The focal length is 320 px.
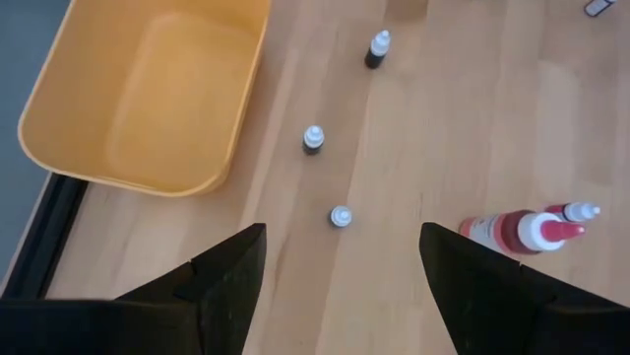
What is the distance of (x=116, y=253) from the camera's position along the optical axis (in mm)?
286

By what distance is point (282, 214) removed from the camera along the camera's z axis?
12.09 inches

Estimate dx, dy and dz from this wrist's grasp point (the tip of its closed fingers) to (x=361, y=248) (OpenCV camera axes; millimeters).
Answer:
(33, 46, 198)

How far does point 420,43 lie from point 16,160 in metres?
1.28

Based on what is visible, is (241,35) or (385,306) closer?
(385,306)

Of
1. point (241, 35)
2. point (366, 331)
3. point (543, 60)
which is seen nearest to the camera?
point (366, 331)

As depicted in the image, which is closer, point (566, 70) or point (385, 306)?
point (385, 306)

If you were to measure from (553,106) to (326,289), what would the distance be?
32.6cm

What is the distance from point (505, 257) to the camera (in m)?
0.08

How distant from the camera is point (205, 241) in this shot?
296 mm

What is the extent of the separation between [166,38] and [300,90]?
0.474 feet

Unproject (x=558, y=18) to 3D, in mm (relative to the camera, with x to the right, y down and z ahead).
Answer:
(292, -197, 382)

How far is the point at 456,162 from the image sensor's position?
334 mm

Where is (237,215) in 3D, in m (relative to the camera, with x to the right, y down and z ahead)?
(-0.076, 0.033, 0.303)

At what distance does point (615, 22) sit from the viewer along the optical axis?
38.8 cm

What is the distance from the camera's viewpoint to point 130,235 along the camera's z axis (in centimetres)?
29.0

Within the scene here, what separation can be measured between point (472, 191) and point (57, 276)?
400 millimetres

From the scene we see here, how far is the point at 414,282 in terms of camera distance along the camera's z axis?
12.06 inches

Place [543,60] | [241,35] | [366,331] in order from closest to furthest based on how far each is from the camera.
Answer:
[366,331] < [241,35] < [543,60]

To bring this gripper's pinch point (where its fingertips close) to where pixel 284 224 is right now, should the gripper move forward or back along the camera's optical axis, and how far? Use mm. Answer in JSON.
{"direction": "forward", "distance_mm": 196}

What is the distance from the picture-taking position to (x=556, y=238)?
0.22 m

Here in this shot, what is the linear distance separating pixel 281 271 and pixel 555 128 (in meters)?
0.34

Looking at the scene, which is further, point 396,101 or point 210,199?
point 396,101

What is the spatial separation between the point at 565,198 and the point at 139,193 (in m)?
0.44

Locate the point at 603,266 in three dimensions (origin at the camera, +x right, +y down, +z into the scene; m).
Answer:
(0.297, 0.089, 0.327)

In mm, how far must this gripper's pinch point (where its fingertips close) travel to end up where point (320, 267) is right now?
201

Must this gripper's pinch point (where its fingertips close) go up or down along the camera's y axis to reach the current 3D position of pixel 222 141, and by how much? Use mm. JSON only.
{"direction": "up", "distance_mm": 58}
